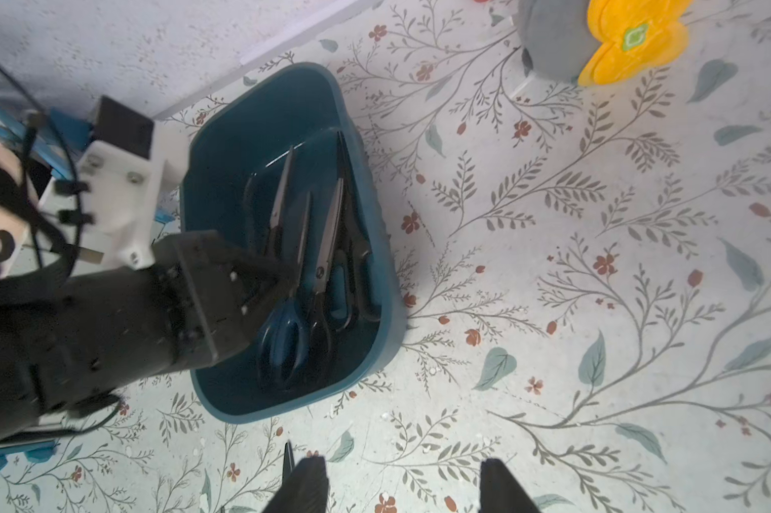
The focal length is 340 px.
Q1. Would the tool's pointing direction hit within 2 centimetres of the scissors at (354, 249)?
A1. No

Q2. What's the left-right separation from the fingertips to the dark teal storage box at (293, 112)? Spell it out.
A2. Left: ten centimetres

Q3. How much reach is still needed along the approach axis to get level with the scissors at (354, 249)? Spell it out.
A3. Twenty-one centimetres

